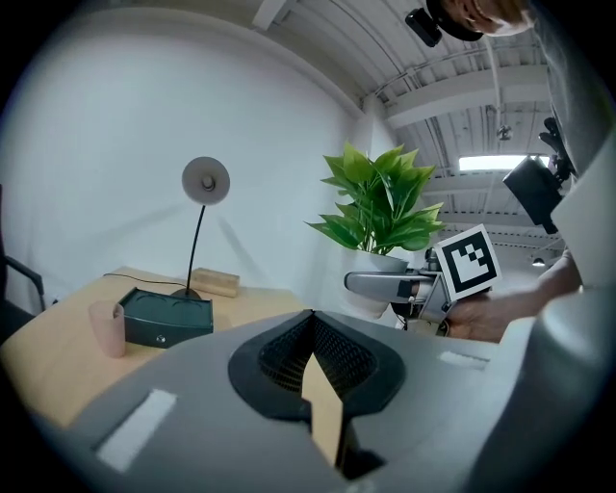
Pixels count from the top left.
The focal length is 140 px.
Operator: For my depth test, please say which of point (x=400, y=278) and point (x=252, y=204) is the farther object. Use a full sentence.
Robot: Of point (x=400, y=278) and point (x=252, y=204), the one with the larger depth is point (x=252, y=204).
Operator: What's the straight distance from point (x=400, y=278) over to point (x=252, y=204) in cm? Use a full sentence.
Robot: The Euclidean distance from point (x=400, y=278) to point (x=252, y=204) measures 71.8 cm.
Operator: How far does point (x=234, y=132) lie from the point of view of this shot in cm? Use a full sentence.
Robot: Point (x=234, y=132) sits 59.4 cm from the camera.
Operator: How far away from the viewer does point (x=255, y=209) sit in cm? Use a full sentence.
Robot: The z-distance from the camera to point (x=255, y=209) is 70.6 cm.
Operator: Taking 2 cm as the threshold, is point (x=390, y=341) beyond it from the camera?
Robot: yes
